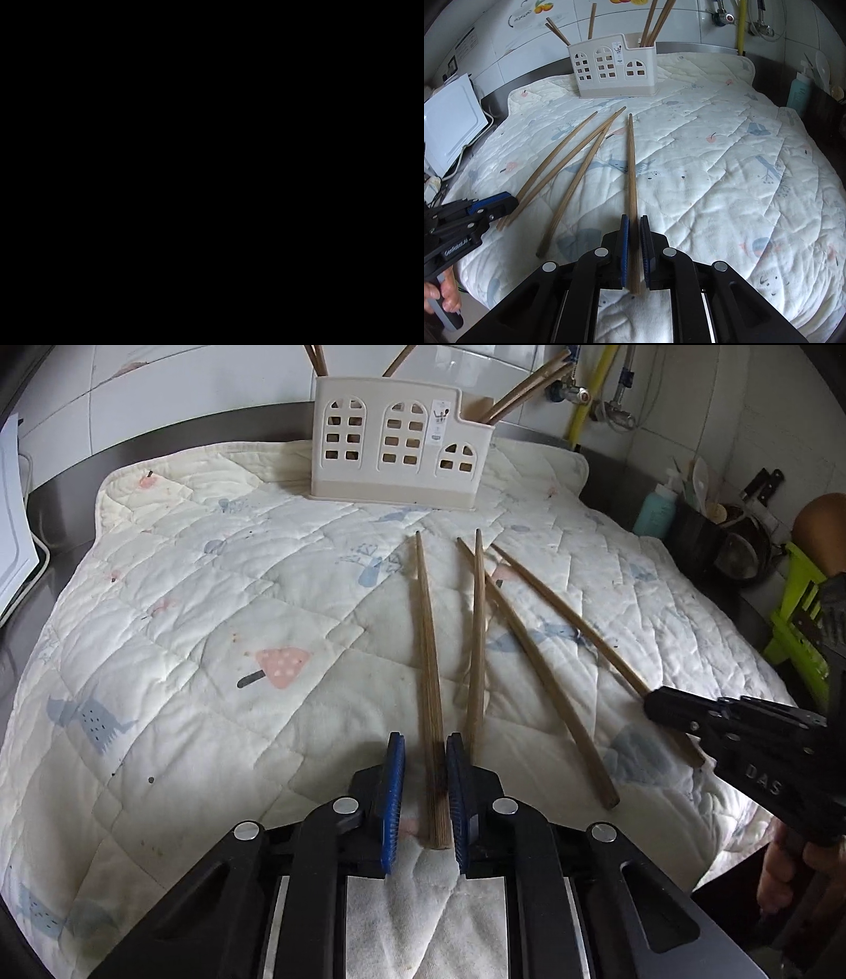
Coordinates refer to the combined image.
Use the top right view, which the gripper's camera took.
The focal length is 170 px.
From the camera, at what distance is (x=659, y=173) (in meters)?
0.164

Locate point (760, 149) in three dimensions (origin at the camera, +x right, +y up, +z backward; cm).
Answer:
(16.3, 3.0, -17.2)

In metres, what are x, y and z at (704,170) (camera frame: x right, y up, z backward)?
(0.070, 0.001, -0.160)

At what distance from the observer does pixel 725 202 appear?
13.0 centimetres

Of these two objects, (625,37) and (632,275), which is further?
(625,37)

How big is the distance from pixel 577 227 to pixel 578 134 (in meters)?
0.154

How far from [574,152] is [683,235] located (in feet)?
0.537

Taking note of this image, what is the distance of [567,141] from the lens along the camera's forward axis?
9.01 inches

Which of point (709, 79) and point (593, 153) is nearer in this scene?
point (593, 153)

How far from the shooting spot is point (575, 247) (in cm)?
11.9

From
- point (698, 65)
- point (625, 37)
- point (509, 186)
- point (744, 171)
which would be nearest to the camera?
point (744, 171)

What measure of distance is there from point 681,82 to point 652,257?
0.429 meters

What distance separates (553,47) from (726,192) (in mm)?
549

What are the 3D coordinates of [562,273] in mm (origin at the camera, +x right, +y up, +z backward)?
(-33, -46, -61)

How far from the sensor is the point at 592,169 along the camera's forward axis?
0.180 m

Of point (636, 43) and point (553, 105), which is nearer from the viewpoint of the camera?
point (636, 43)

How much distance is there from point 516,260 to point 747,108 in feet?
1.367

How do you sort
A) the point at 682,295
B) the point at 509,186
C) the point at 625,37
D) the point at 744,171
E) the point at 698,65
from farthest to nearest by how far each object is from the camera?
the point at 698,65
the point at 625,37
the point at 509,186
the point at 744,171
the point at 682,295

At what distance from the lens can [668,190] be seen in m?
0.149

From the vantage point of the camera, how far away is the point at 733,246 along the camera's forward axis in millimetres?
102

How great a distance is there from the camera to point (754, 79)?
357 millimetres

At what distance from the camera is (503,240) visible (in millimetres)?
124

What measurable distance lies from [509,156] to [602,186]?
0.203 meters
